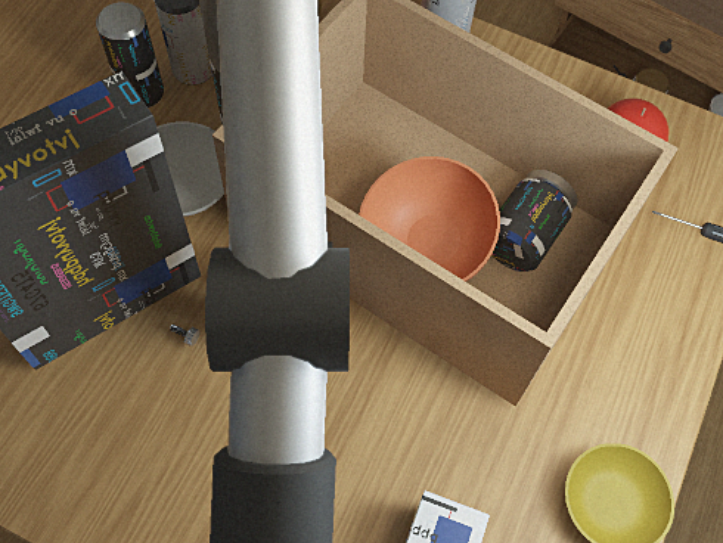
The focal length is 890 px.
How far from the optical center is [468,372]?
0.942 m

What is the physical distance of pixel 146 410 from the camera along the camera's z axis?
92.3 centimetres

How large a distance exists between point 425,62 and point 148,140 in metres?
0.382

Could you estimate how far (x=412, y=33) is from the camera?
0.976m

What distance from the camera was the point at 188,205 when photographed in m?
1.023

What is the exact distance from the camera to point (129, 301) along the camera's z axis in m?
0.939

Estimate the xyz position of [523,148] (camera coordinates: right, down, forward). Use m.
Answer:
(0.185, -0.141, 1.016)

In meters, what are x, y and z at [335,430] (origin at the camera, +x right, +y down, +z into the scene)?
(-0.026, 0.162, 0.919)

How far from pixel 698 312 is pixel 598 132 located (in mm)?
241

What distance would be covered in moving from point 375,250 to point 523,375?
188mm

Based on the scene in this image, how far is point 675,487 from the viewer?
0.903 metres

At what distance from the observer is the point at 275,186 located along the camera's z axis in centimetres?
40.8

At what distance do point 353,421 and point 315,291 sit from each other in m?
0.533

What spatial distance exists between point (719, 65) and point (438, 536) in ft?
4.504

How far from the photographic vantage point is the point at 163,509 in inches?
34.66

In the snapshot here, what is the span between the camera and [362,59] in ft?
3.499

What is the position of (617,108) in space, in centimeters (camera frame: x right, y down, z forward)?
(29.6, -18.9, 102.2)

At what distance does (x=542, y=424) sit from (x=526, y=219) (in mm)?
216
